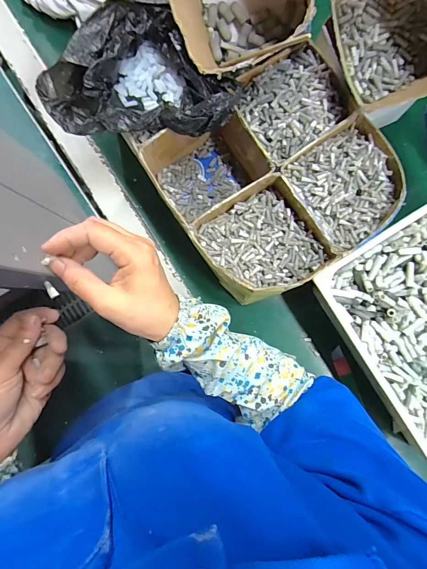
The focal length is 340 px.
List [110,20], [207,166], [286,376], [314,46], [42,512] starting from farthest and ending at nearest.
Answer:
[207,166]
[314,46]
[110,20]
[286,376]
[42,512]

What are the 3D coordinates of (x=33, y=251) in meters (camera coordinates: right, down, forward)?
(-0.138, -0.025, 0.257)

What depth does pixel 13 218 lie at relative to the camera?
0.26 metres

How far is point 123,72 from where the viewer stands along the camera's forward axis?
0.43m

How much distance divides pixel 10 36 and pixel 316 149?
51.5cm

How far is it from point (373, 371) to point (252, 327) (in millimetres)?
185

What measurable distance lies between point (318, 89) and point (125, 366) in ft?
1.58

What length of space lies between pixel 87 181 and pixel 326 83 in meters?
0.37

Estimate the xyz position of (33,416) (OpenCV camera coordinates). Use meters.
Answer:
(-0.156, 0.114, 0.291)

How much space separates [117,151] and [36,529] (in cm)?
50.4

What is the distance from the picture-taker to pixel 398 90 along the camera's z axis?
42.7 cm

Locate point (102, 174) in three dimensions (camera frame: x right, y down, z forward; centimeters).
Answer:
(-17.7, -17.5, 53.4)

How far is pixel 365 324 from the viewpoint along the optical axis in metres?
0.44

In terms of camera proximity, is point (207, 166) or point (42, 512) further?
point (207, 166)

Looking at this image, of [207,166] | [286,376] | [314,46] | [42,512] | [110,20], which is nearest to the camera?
[42,512]

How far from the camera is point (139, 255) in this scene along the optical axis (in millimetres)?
252

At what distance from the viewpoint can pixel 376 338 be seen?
451mm

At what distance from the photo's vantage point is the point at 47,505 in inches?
8.70

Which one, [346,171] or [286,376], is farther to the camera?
[346,171]

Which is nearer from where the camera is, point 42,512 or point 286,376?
point 42,512

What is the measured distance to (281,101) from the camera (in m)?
0.42

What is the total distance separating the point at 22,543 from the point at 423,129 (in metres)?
0.71

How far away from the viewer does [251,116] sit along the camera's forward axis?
1.416 feet
